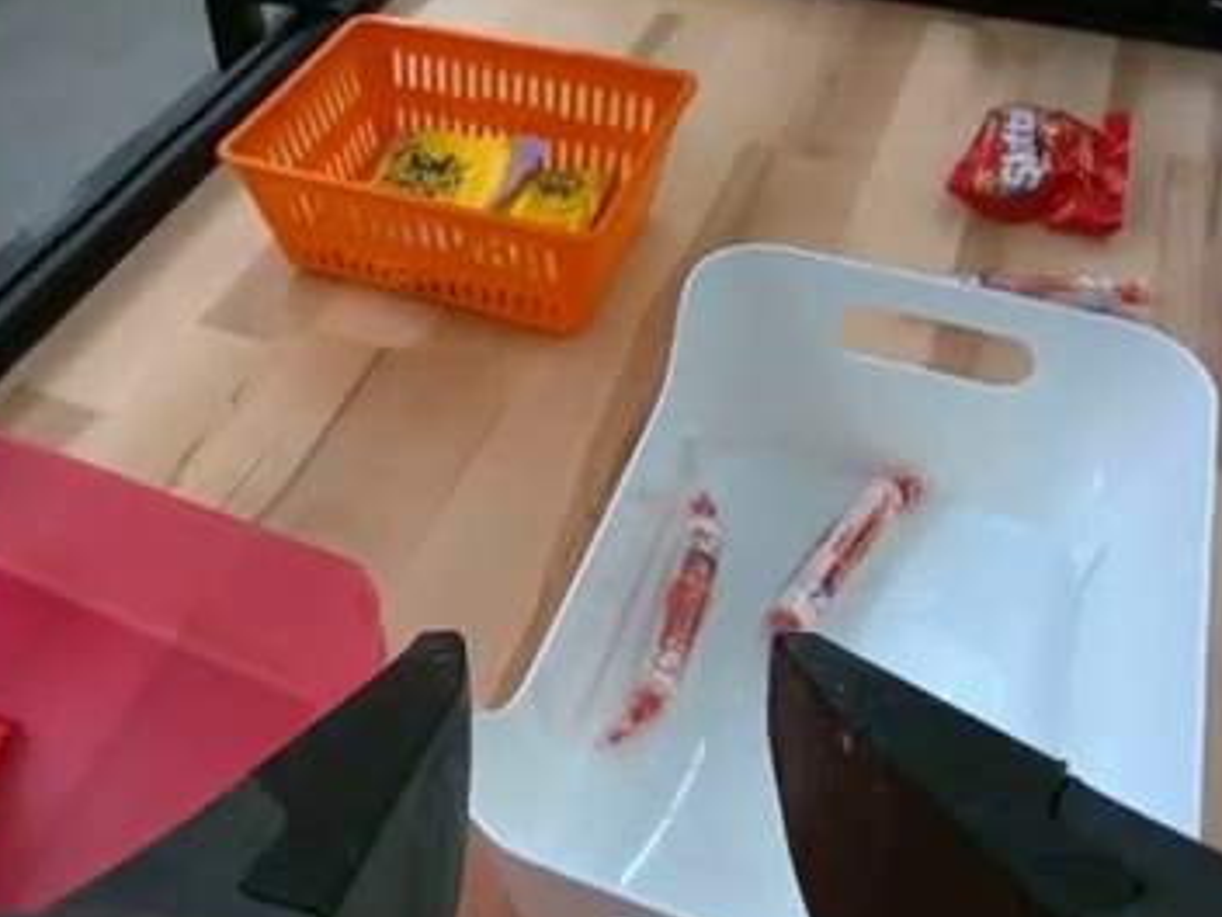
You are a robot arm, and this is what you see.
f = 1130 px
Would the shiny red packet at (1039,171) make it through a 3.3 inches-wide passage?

yes

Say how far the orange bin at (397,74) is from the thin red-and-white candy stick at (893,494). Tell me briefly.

11.0 inches

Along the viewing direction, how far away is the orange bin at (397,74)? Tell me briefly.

Somewhere near 19.0 inches.

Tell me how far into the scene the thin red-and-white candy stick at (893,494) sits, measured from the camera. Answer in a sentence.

It's 13.8 inches away.

